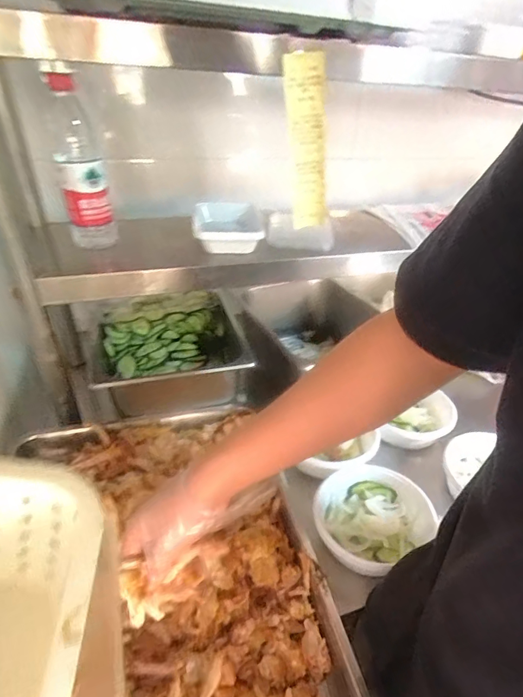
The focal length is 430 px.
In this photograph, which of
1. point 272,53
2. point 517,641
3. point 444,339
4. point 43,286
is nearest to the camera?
point 517,641

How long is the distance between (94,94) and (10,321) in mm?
480

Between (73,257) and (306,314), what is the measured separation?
50.5 centimetres

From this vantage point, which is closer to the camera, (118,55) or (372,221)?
(118,55)

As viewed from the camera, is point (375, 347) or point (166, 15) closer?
point (375, 347)

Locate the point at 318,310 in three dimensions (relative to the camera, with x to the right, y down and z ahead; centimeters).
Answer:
(14.2, -8.8, 104.5)

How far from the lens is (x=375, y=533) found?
1.955 ft

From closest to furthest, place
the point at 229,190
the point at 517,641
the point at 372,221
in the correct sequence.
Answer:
the point at 517,641 < the point at 372,221 < the point at 229,190

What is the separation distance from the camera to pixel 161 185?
973mm

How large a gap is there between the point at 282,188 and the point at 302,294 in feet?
0.88

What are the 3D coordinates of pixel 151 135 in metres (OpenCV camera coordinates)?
(-0.201, -0.394, 0.863)

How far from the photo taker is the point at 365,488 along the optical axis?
0.66 meters

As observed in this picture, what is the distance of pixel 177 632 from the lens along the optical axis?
0.49 metres

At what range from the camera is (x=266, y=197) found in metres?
1.07

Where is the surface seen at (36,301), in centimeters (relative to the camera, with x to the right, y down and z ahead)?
(-30.2, -6.1, 61.9)

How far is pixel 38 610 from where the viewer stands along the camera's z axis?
0.570 feet

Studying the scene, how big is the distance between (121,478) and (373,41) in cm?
69.7

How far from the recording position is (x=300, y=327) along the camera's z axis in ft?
3.48

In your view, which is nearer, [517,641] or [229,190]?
[517,641]

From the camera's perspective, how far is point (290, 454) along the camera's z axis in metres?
0.42

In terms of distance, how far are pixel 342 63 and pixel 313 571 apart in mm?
661

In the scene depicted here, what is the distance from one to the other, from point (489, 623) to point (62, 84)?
75.7cm

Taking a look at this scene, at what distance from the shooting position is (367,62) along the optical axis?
0.60m
